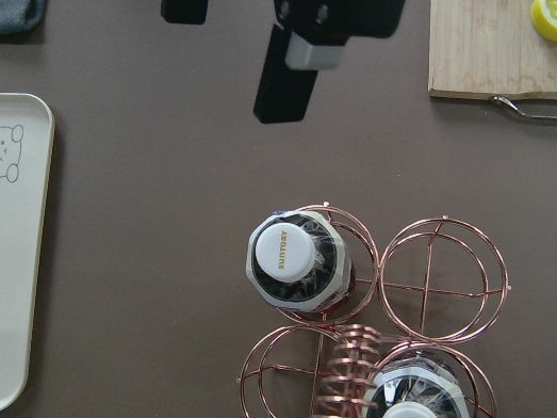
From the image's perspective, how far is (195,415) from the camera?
45.1 cm

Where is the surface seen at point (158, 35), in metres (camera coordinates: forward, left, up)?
(0.524, 0.124, 0.179)

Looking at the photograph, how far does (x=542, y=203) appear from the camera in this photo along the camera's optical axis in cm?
46.6

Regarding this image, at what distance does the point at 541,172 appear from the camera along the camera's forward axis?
472 millimetres

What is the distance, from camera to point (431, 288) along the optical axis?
0.46 m

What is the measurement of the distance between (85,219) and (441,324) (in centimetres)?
35.5

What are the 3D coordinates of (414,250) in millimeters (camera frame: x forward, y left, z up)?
(466, -130, -39)

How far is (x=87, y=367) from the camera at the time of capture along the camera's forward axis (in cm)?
46.5

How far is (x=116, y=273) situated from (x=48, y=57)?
23.9 cm

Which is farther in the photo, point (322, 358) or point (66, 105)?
point (66, 105)

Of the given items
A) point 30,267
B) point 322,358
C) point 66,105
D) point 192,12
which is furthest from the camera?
point 66,105

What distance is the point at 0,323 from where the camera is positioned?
476 millimetres

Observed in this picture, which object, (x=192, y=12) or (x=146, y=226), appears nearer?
(x=192, y=12)

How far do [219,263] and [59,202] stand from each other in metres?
0.17

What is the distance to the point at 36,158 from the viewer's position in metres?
0.51

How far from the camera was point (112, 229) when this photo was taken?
0.49m

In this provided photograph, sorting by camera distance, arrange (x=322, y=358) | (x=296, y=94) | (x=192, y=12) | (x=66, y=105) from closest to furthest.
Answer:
(x=296, y=94) < (x=192, y=12) < (x=322, y=358) < (x=66, y=105)

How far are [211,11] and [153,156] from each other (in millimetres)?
165

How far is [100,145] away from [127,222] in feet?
0.28

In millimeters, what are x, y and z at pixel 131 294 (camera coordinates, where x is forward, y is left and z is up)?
(475, 139, -82)

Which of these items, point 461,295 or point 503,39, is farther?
point 503,39

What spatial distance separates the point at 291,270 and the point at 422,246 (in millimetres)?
226

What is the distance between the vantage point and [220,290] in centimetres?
47.1
